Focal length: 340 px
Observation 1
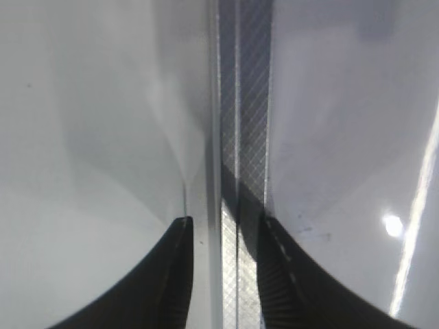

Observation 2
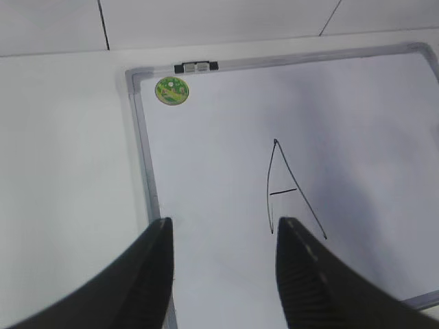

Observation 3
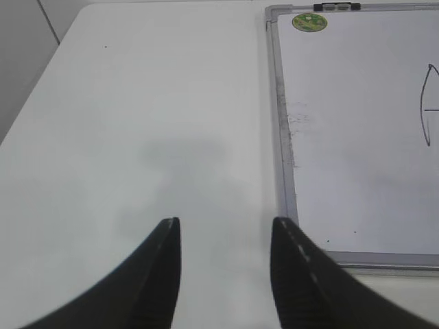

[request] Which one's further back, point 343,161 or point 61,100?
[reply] Looks like point 61,100.
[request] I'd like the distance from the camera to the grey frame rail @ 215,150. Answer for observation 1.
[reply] 12.2 cm.
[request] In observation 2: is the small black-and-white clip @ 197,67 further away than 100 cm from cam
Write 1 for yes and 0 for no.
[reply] 0
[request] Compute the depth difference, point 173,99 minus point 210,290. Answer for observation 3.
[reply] Depth difference is 16.1 cm.
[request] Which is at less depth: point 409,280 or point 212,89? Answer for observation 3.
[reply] Looks like point 409,280.
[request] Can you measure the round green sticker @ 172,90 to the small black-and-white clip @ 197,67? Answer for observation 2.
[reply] ~6.3 cm
